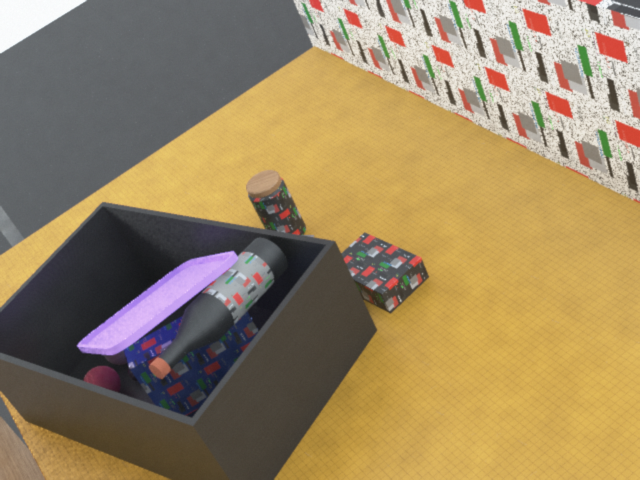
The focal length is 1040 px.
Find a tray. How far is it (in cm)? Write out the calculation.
Location: (156, 303)
Opposite edges: (92, 352), (222, 253)
Size in the image = sqrt((222 - 92)**2 + (352 - 253)**2) = 163 px
True size ~ 28.1 cm
Distance from the camera = focal length * true size / size in the image = 1040 * 28.1 / 163 = 179.3 cm
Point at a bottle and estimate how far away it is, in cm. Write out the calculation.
Location: (224, 302)
Opposite edges: (153, 373), (278, 248)
Size in the image = sqrt((278 - 153)**2 + (373 - 248)**2) = 177 px
True size ~ 30.6 cm
Distance from the camera = focal length * true size / size in the image = 1040 * 30.6 / 177 = 179.8 cm
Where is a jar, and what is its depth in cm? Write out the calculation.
Location: (274, 203)
Opposite edges: (258, 214), (291, 198)
Size in the image = sqrt((291 - 258)**2 + (214 - 198)**2) = 37 px
True size ~ 7.4 cm
Distance from the camera = focal length * true size / size in the image = 1040 * 7.4 / 37 = 208.0 cm
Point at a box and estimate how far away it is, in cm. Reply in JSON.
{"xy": [384, 271], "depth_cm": 188.6}
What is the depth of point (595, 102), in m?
1.777
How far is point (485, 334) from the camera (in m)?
1.752
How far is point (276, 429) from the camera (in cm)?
167.0
